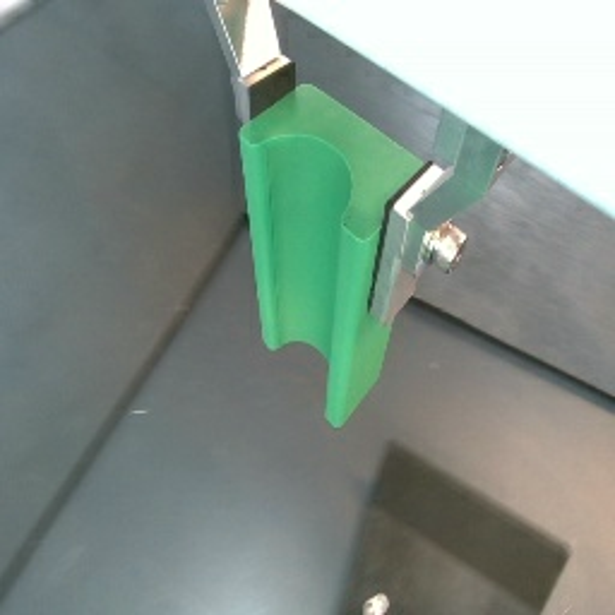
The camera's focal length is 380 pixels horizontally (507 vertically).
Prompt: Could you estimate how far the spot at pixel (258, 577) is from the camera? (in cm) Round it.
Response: Relative to the camera, the spot at pixel (258, 577) sits at a depth of 26 cm.

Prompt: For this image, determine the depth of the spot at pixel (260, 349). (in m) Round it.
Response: The spot at pixel (260, 349) lies at roughly 0.34 m from the camera.

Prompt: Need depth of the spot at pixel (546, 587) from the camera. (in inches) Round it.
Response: The estimated depth of the spot at pixel (546, 587) from the camera is 9 in.

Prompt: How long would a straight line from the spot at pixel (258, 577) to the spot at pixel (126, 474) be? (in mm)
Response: A string stretched from the spot at pixel (258, 577) to the spot at pixel (126, 474) would measure 121 mm.

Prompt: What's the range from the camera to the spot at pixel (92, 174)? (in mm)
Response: The spot at pixel (92, 174) appears at a camera distance of 309 mm.

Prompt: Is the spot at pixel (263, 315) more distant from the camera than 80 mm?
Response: yes

